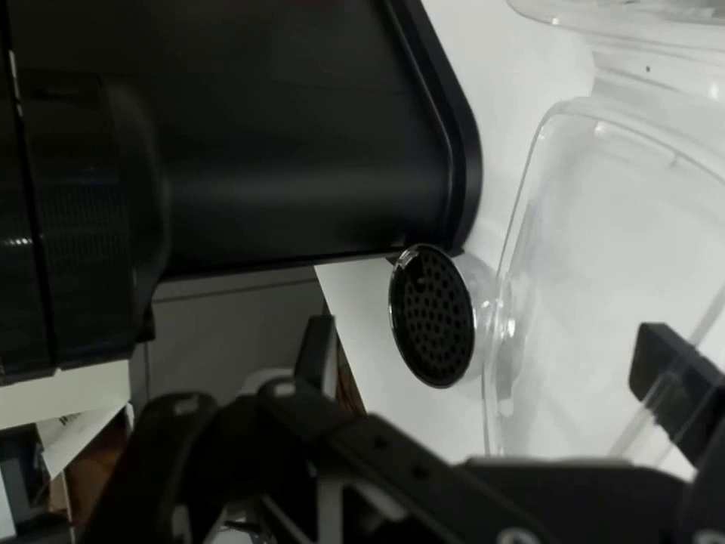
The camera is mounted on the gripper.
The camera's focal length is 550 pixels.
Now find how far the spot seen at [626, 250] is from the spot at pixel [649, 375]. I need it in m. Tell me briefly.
0.124 m

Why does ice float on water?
Ice floats because it is less dense than liquid water.

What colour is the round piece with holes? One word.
Black

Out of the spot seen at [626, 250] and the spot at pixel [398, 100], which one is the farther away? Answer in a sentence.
It's the spot at pixel [398, 100].

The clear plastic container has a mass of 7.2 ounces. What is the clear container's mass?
The clear container's mass is 7.2 ounces.

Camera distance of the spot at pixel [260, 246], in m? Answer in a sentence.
That's 0.308 m.

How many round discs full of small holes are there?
Just one

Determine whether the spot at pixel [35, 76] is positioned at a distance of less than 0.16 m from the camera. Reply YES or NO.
NO.

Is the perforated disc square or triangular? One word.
Round

